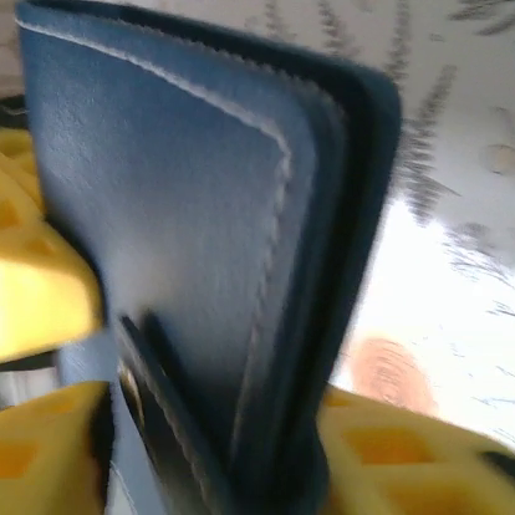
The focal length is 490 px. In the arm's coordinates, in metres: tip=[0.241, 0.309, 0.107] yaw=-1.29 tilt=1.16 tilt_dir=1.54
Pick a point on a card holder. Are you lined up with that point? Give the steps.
Card holder: pixel (197, 204)
Spot straight below the gripper: (505, 318)
Gap right in the picture ≈ 0.028 m (as if seen from straight overhead; perspective puts the point's pixel left of the landing spot)
Gap up in the picture ≈ 0.042 m
Picture right, in the arm's axes = (cos(yaw), sin(yaw)) = (cos(-1.29), sin(-1.29)) = (0.277, -0.961)
Picture up, in the arm's axes = (-sin(yaw), cos(yaw)) = (0.961, 0.277)
Move = gap right × picture right + gap up × picture up = 0.028 × (0.277, -0.961) + 0.042 × (0.961, 0.277) = (0.048, -0.015) m
Target = tip + move = (0.241, 0.309) + (0.048, -0.015) = (0.289, 0.294) m
Length of the move = √(0.048² + (-0.015)²) = 0.050 m
Lined up (within 0.02 m)? 0.050 ≥ 0.02, so no
